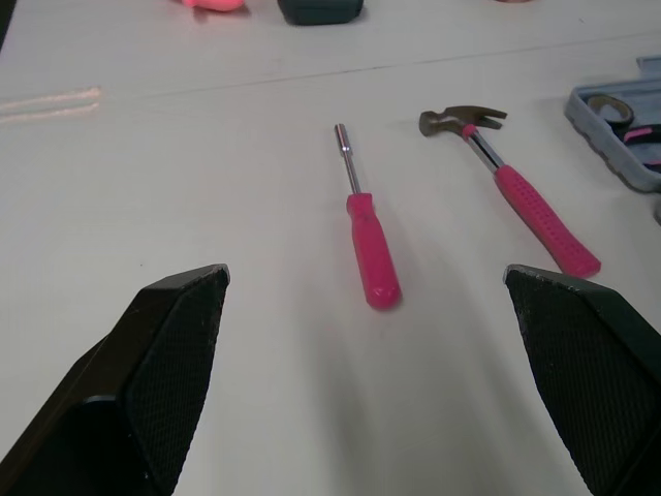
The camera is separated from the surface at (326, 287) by 0.245 m.
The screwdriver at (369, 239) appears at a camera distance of 0.252 m.
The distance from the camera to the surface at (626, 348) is 0.063 m.
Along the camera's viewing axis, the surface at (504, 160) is 0.320 m out.
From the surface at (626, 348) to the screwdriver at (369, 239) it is 0.191 m.
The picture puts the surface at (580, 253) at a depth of 0.257 m.
